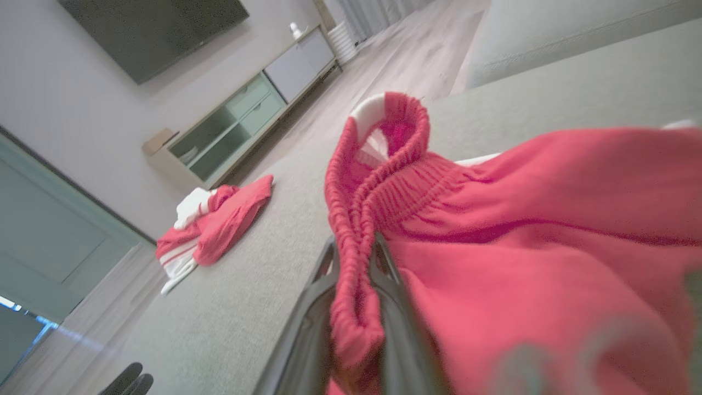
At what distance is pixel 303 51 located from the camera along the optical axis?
2428mm

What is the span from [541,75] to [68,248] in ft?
10.229

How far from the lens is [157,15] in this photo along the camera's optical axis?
179.7 centimetres

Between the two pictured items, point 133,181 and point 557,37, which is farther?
point 133,181

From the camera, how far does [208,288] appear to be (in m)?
0.329

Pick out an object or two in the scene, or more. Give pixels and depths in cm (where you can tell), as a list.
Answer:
- low cabinet [236,131]: 205.6 cm
- red band [356,219]

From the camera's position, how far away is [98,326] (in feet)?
5.466

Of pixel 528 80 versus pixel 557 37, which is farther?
pixel 557 37

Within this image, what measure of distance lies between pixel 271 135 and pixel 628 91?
2.674 metres

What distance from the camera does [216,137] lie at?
191.5cm

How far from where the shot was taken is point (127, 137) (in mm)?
1763

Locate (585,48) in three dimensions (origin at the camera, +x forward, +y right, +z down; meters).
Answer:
(0.347, 0.315, -0.231)

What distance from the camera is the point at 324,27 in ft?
8.863

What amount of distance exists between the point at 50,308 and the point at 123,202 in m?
1.237

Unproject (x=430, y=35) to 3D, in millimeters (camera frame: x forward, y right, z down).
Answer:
(2007, 598, -1388)

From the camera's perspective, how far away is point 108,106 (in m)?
1.679

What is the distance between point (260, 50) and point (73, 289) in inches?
103.59

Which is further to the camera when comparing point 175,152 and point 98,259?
point 98,259
